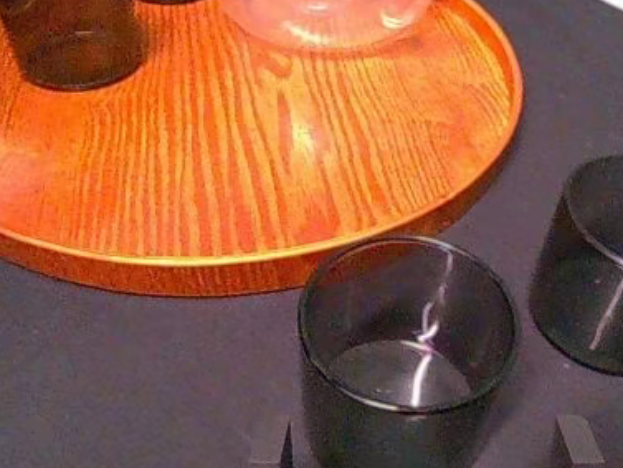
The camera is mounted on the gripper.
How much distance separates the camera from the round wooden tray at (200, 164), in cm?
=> 32.1 cm
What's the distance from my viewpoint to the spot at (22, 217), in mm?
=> 295 mm
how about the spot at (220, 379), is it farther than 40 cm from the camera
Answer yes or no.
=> no
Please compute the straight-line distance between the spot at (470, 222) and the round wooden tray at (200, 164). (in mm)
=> 131 mm
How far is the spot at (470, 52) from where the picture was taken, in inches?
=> 15.7 in
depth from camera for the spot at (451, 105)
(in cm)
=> 35.4 cm
